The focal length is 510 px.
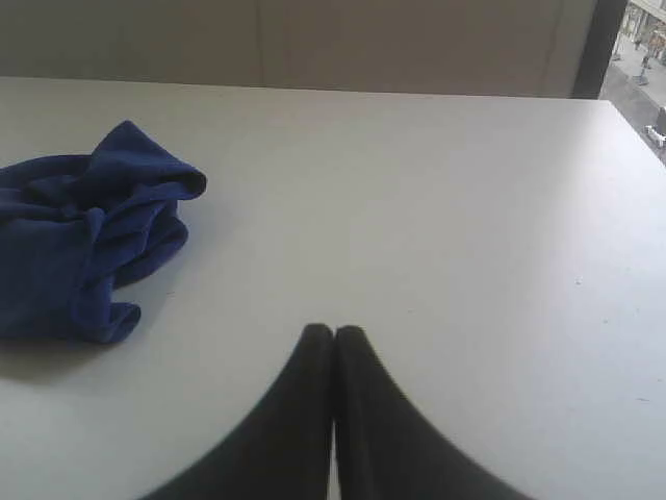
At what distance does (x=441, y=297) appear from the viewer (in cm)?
37.5

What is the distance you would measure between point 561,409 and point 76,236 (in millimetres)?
311

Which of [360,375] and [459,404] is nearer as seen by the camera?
[360,375]

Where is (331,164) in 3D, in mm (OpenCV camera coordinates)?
(0, -68, 544)

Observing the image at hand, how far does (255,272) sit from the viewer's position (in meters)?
0.400

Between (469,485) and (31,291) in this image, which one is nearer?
(469,485)

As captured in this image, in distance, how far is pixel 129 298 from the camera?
14.88 inches

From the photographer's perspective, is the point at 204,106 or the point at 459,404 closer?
the point at 459,404

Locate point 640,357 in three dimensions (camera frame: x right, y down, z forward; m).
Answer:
(0.195, 0.082, 0.327)

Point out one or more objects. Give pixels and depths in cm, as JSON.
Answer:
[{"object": "towel", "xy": [87, 234], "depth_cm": 32.7}]

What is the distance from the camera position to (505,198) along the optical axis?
0.481m

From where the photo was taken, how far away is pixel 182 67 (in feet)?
3.271

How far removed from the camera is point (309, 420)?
0.256ft

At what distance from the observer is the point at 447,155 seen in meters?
0.555

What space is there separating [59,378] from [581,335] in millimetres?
335

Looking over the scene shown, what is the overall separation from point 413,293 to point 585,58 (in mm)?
845

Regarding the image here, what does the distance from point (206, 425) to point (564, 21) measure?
977 mm

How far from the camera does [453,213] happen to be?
46.3 cm
